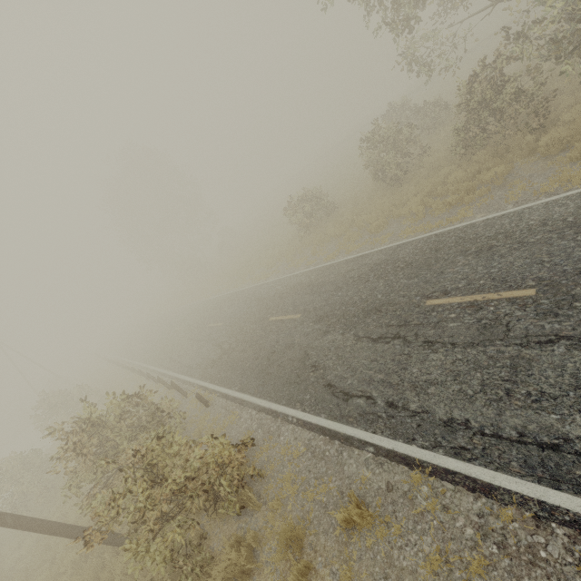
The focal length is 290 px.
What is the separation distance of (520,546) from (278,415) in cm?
566

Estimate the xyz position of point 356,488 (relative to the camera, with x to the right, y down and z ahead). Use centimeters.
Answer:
(123, 372, 544)

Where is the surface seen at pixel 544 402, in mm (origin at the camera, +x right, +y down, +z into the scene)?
(3814, 1685, 4367)

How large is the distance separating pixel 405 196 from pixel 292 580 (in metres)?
14.3

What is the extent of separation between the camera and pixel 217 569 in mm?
5445

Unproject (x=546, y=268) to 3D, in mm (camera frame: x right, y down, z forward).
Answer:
(5278, -459, 6000)

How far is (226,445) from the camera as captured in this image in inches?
259

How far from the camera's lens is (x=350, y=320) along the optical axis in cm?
910

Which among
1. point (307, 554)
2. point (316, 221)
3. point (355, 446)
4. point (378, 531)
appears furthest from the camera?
point (316, 221)

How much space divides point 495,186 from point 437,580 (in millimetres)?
10931

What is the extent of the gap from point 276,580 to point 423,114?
2357cm

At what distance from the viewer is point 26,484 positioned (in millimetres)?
14125

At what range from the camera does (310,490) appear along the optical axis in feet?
19.2

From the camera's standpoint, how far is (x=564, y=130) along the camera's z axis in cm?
955

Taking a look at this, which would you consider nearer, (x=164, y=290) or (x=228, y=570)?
(x=228, y=570)

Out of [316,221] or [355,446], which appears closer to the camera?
[355,446]

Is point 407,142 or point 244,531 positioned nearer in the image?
point 244,531

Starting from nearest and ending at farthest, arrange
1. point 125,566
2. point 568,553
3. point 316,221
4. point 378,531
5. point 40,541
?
point 568,553
point 378,531
point 125,566
point 40,541
point 316,221

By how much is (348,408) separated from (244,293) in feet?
44.8
